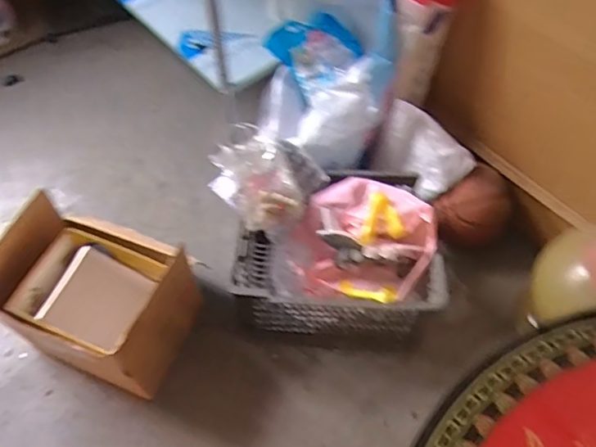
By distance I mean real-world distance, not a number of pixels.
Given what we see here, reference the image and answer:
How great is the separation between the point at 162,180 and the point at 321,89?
0.555 meters

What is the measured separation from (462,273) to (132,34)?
1.482 m

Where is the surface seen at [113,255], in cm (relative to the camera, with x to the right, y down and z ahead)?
(-43.9, 7.5, 127.9)

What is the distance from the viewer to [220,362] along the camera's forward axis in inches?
52.86

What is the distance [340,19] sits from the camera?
1.377 meters

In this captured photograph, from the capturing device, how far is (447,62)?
1.380 metres

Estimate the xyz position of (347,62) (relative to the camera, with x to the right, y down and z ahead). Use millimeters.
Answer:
(132, -428, 1430)

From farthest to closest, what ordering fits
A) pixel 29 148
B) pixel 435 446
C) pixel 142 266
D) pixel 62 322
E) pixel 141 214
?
1. pixel 29 148
2. pixel 141 214
3. pixel 142 266
4. pixel 62 322
5. pixel 435 446

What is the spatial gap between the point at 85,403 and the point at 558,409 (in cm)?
106.2

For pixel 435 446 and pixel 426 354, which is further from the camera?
pixel 426 354

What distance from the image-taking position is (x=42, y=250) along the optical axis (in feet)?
4.060

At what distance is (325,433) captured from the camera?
48.96 inches

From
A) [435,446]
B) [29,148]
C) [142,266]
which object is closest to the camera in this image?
[435,446]

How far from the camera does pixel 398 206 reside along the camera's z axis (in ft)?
3.902

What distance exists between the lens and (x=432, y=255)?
1.190 m

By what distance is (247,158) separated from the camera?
51.17 inches

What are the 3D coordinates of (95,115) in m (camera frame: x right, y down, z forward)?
(-0.728, -0.390, 1.931)

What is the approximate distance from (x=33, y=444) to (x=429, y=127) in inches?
47.67

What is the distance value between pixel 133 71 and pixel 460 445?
1.758 metres

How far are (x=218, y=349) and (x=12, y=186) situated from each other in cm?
90.1

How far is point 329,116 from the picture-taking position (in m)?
1.387

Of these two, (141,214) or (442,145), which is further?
(141,214)

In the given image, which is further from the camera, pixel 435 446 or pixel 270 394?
pixel 270 394
